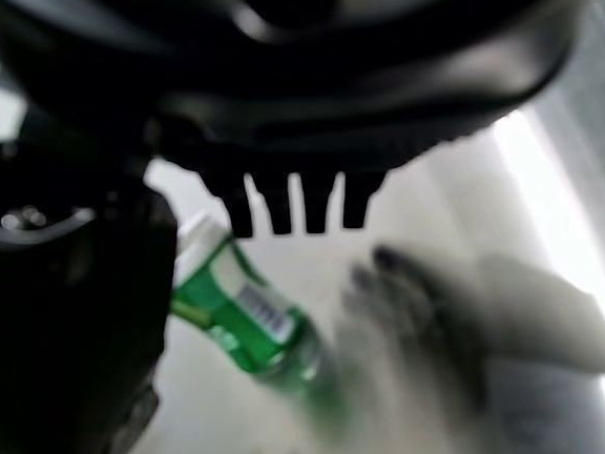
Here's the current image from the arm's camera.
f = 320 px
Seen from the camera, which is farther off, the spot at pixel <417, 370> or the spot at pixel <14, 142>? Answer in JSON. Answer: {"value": "spot at pixel <417, 370>"}
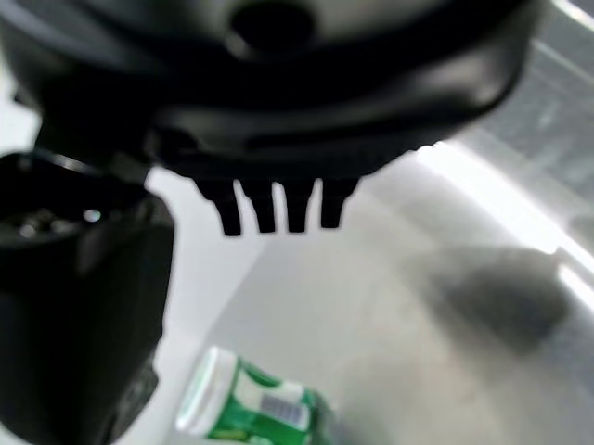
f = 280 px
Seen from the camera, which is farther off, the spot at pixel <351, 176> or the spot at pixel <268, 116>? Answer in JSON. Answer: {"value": "spot at pixel <351, 176>"}
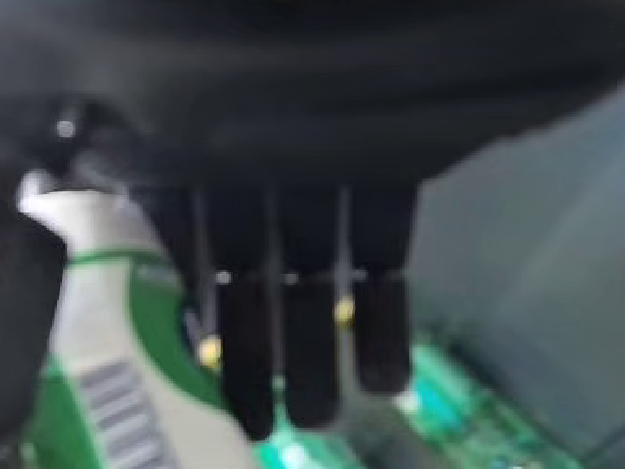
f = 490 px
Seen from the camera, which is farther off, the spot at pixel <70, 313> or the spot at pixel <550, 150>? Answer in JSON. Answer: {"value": "spot at pixel <550, 150>"}
